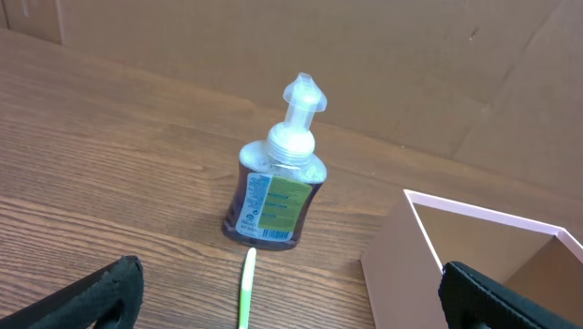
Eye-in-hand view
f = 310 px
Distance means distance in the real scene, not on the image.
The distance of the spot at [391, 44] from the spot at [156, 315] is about 52.4 centimetres.
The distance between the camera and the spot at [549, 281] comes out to 30.2 centimetres.
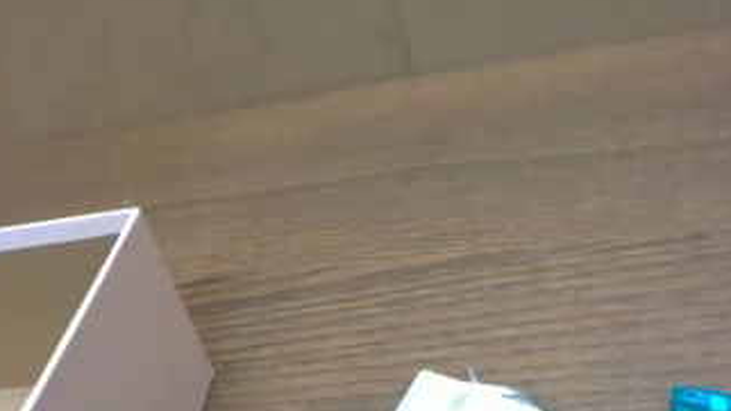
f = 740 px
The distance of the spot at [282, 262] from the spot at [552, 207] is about 16.1 centimetres.
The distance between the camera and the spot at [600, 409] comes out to 31.2 centimetres.
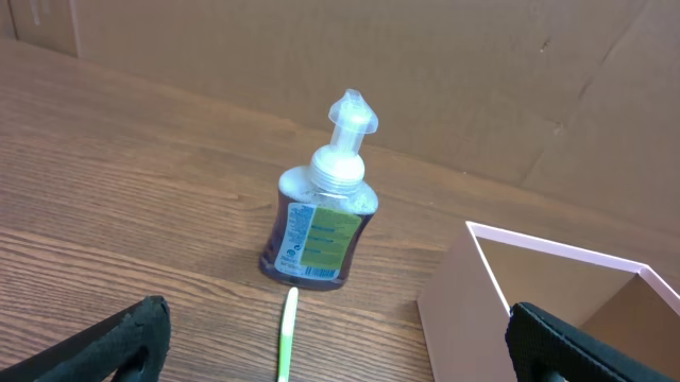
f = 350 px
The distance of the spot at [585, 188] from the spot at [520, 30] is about 33.6 centimetres.
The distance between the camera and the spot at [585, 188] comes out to 64.7 centimetres.
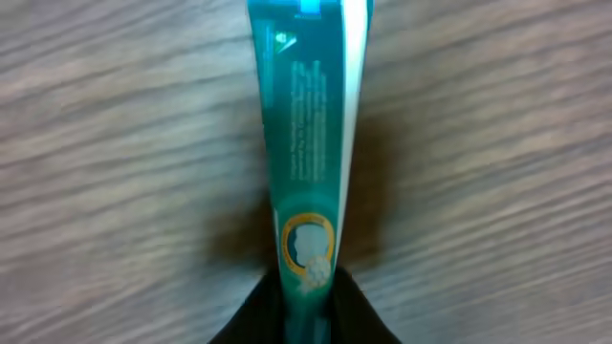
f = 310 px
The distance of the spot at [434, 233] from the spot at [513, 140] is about 3.8 centimetres.
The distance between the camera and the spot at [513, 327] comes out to 10.8 centimetres.
